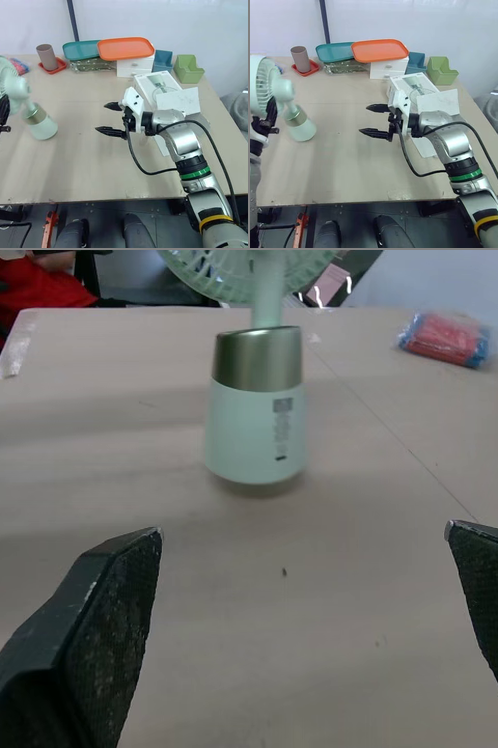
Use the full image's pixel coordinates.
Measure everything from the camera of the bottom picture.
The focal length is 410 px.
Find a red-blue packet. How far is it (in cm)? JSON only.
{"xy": [449, 335], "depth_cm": 59.4}
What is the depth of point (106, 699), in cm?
6.6
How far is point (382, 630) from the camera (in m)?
0.23
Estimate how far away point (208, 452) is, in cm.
30.7
